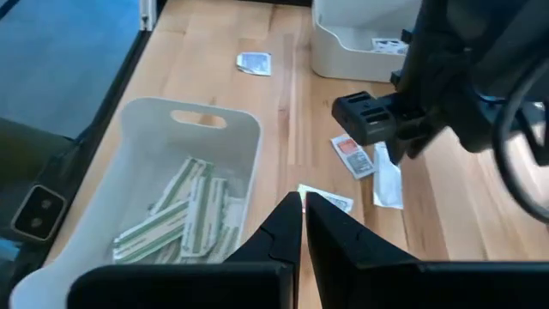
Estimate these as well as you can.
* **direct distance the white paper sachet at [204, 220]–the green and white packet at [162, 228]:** 41 mm
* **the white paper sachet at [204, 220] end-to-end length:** 84 mm
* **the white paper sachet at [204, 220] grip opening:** 34 mm
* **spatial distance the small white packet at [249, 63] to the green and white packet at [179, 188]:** 221 mm
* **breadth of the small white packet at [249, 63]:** 51 mm
